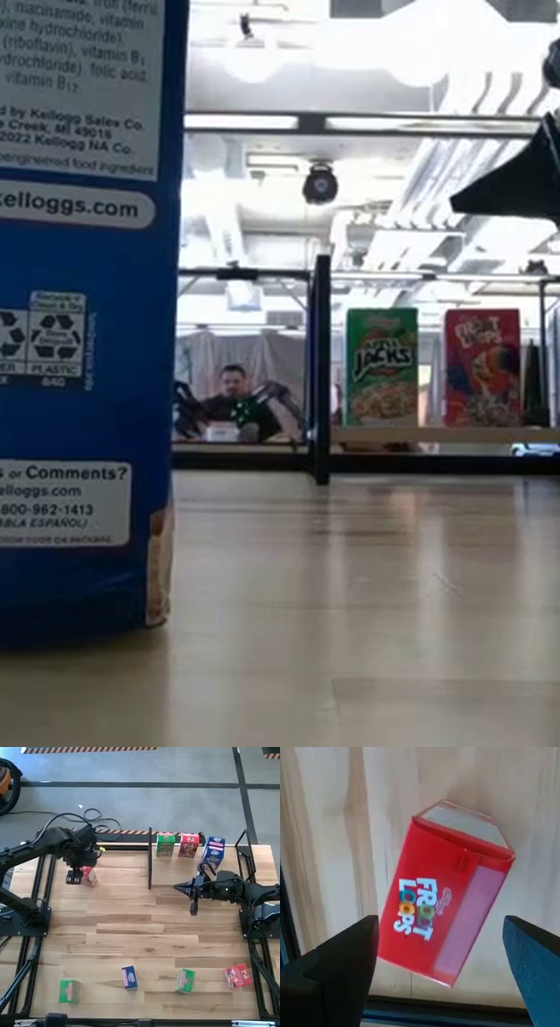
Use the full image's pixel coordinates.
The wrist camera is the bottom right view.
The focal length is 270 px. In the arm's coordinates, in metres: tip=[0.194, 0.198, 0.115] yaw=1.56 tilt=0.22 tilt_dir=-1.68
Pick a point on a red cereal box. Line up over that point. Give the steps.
Red cereal box: at (444, 908)
Going straight down, the gripper lands at: (445, 927)
Error right in the image: about -0.001 m
Error up in the image: about 0.008 m
Image right, in the arm's axes = (cos(yaw), sin(yaw)) = (cos(1.56), sin(1.56)) = (0.011, 1.000)
Image up, in the arm's axes = (-sin(yaw), cos(yaw)) = (-1.000, 0.011)
Move = error right * image right + error up * image up = -0.001 * (0.011, 1.000) + 0.008 * (-1.000, 0.011) = (-0.008, -0.001) m
New position = tip + move = (0.194, 0.198) + (-0.008, -0.001) = (0.186, 0.197) m
Length of the move = sqrt((-0.008)^2 + (-0.001)^2) = 0.008 m
Lined up before the move (within 0.02 m)? 0.008 < 0.02, so yes
